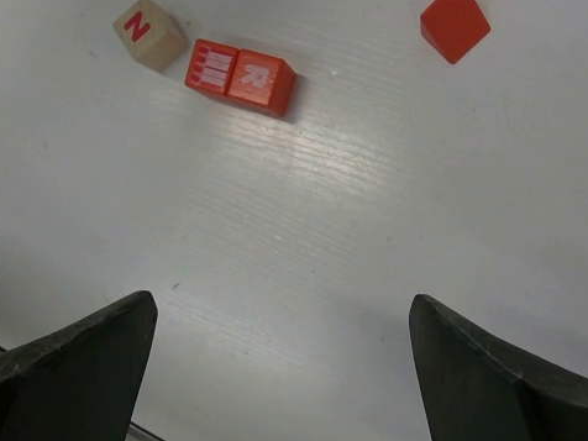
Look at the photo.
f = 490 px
The tan cube at 150,33 and the red roof-shaped block at 455,19: distance, in meters?
About 0.185 metres.

The spot at 253,440 — depth, in meters?
About 0.324 metres.

How far is the spot at 325,14 away from the spot at 36,297, in meters?
About 0.296 metres.

The tan cube at 150,33 or the spot at 36,297, farther from camera?
The spot at 36,297.

From this vantage point, how far off is the red roof-shaped block at 455,19, in meters?
About 0.274 metres.

